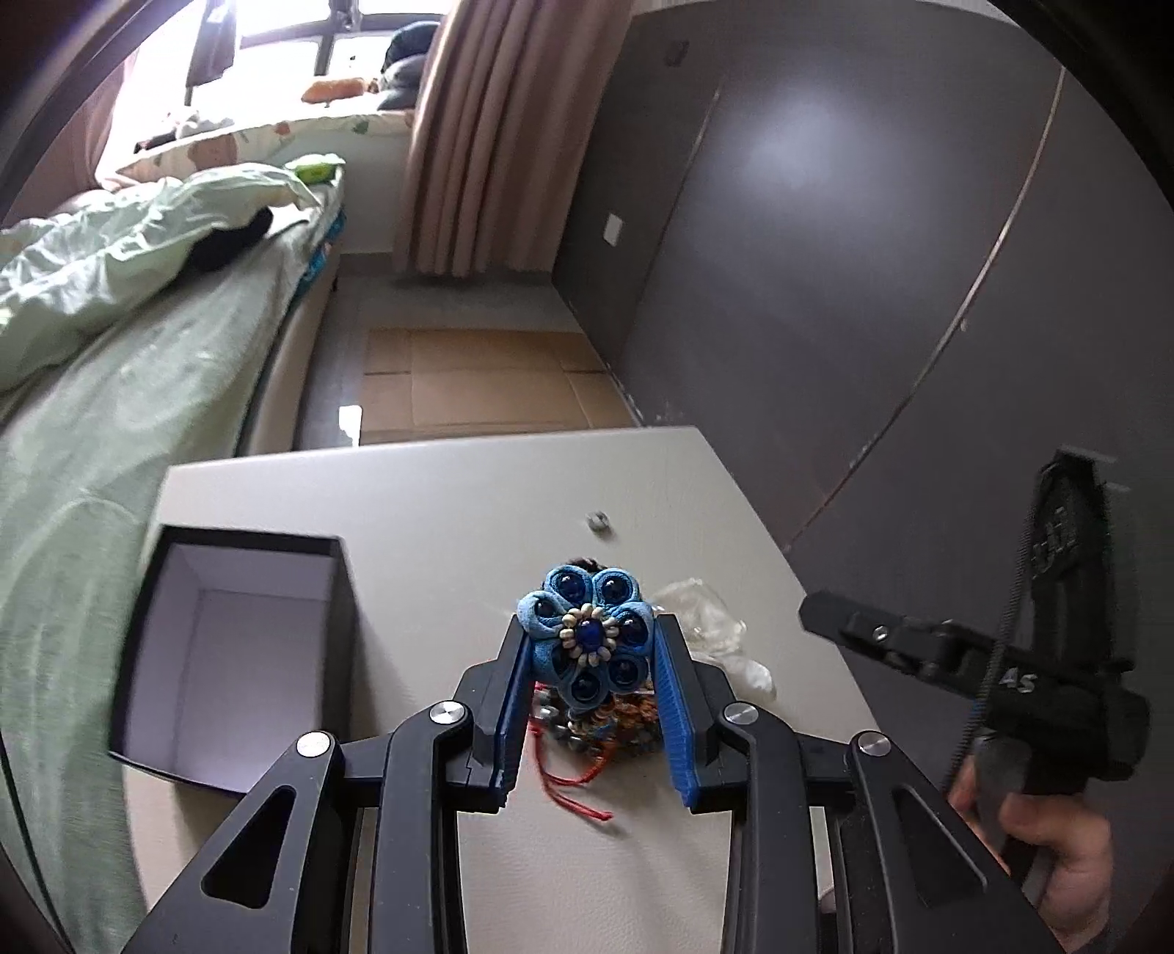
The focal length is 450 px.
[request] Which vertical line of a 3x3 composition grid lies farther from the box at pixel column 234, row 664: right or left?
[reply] right
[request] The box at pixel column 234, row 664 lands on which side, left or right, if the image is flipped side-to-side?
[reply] right
